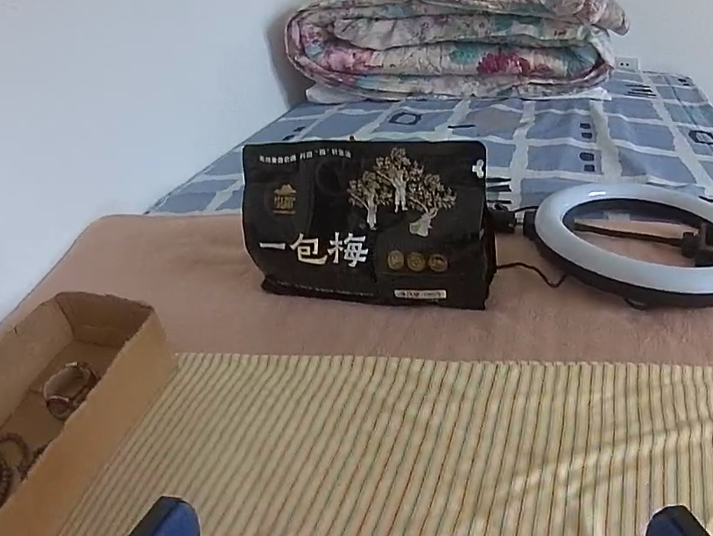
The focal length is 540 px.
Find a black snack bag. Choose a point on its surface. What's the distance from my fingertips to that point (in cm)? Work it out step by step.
Where the fingertips would meet: pixel (420, 494), depth ≈ 12.9 cm
Black snack bag: pixel (380, 223), depth ≈ 46.5 cm
Ahead = object depth - fingertip depth = 46.5 - 12.9 = 33.6 cm
Right of the fingertips ≈ -3.2 cm
Down from the fingertips ≈ -14.4 cm
Straight-line distance = √(ahead² + right² + down²) = √(33.6² + (-3.2)² + (-14.4)²) = 36.7 cm
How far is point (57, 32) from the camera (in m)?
0.560
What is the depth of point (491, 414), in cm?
37.7
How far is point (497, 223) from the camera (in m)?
0.576
